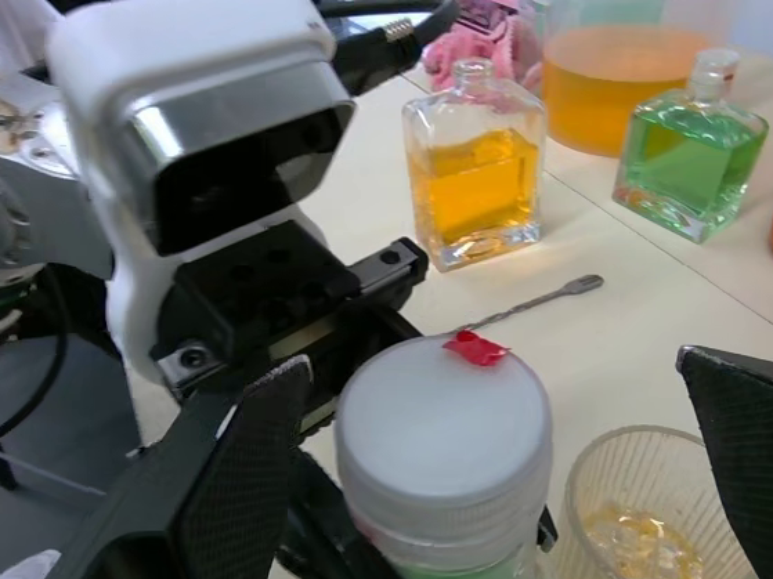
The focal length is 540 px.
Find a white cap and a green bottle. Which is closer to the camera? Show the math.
White cap: pixel (444, 442), depth ≈ 9.5 cm
Green bottle: pixel (693, 145), depth ≈ 40.6 cm
Depths: 9.5 < 40.6
Closer: white cap
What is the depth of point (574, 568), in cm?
20.1
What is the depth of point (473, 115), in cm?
37.3
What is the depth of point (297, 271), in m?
0.134
